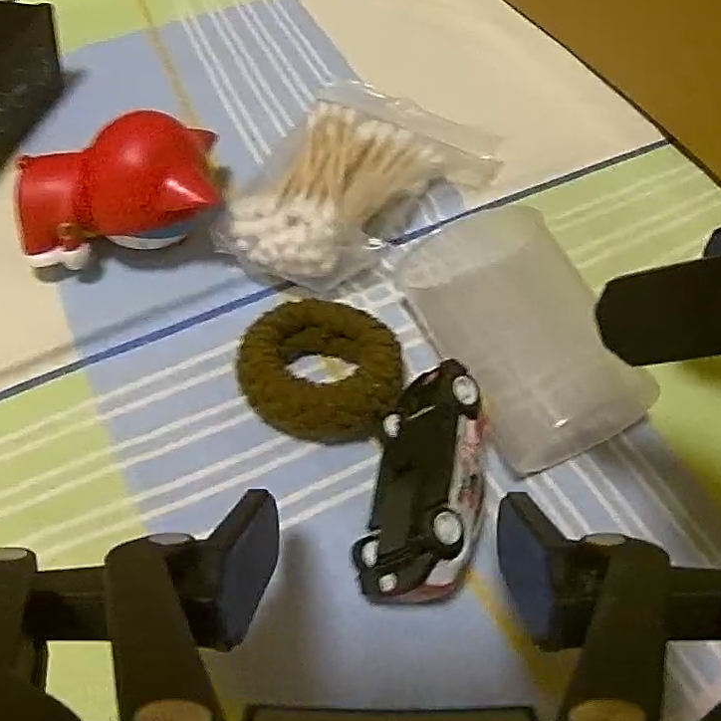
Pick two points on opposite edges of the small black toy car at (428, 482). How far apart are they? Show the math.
Physical size ≈ 6.4 cm
Edges: (400, 601), (457, 361)
Apparent size = sqrt((457 - 400)^2 + (601 - 361)^2) = 247 px
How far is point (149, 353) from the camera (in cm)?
22.4
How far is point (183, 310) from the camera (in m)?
0.235
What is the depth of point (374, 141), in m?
0.266
